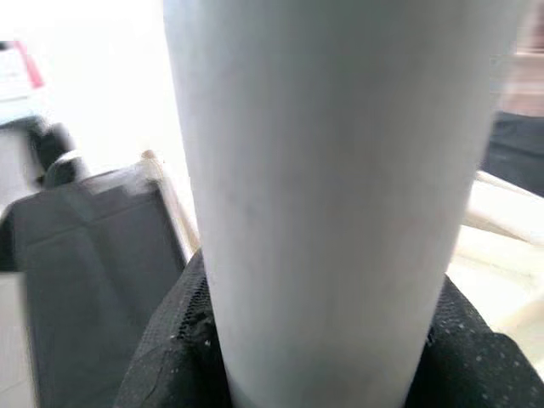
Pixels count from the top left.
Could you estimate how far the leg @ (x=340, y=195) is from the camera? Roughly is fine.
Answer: Somewhere near 2 in.
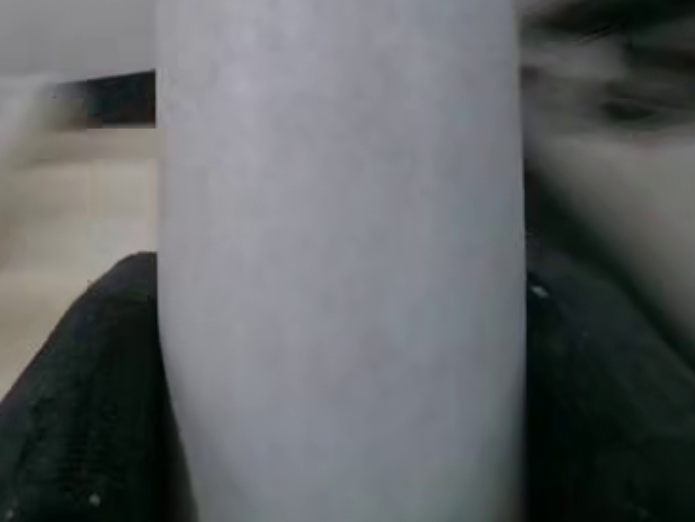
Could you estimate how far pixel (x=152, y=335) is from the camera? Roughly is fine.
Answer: Somewhere near 3 in.
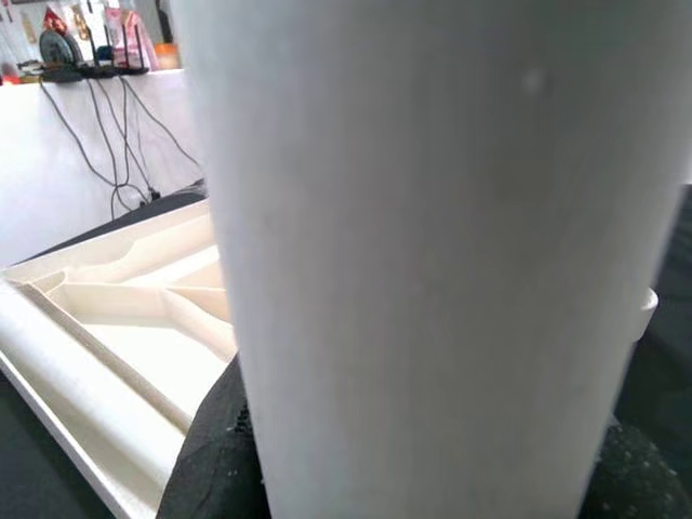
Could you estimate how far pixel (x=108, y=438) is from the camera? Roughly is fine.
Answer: Somewhere near 9 in.
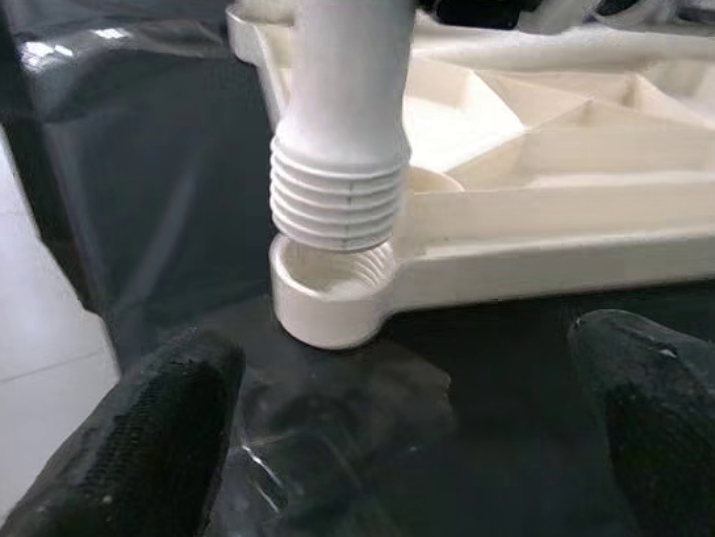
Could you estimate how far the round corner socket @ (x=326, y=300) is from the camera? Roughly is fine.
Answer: Somewhere near 8 in.
